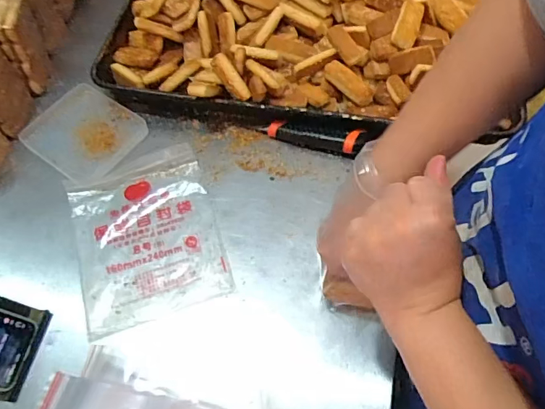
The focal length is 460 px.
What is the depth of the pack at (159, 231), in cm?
58.3
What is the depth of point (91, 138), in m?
0.660
